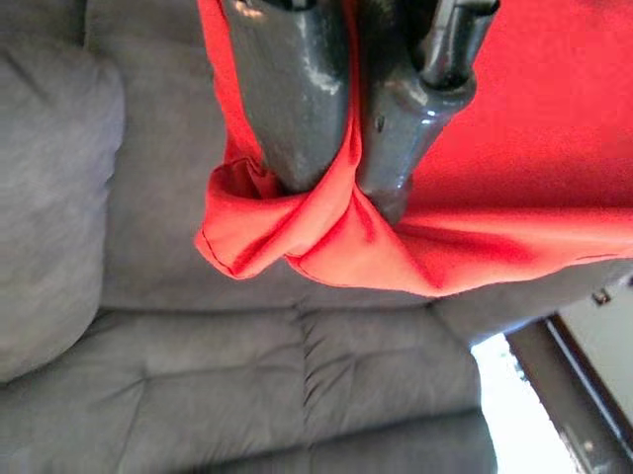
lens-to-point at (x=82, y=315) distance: 62.3 centimeters
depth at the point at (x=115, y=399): 71.0 centimeters
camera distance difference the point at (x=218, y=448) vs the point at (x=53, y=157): 48.2 centimeters
